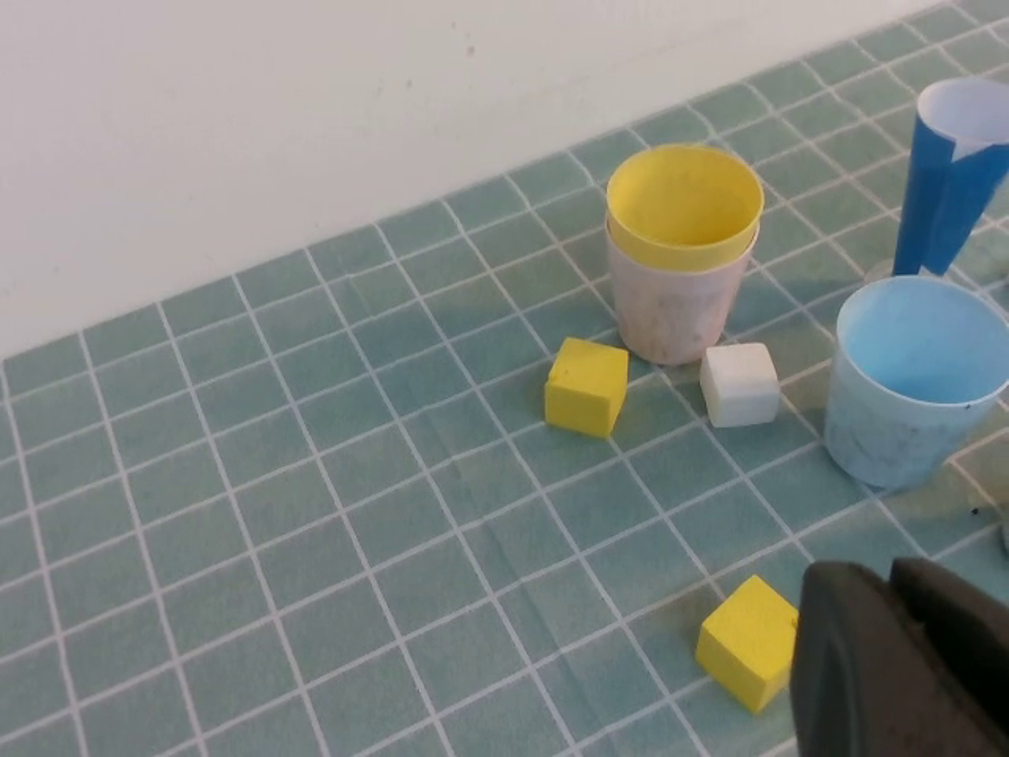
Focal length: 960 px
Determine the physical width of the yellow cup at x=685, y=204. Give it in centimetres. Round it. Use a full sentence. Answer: The physical width of the yellow cup at x=685, y=204 comes out to 8 centimetres.
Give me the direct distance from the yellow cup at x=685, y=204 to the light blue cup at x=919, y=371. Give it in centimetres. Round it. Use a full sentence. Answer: The distance separating the yellow cup at x=685, y=204 and the light blue cup at x=919, y=371 is roughly 15 centimetres.
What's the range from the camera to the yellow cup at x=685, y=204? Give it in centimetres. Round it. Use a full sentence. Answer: Along the camera's viewing axis, the yellow cup at x=685, y=204 is 52 centimetres out.
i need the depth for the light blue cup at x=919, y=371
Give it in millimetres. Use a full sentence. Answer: The z-distance from the camera to the light blue cup at x=919, y=371 is 483 millimetres.
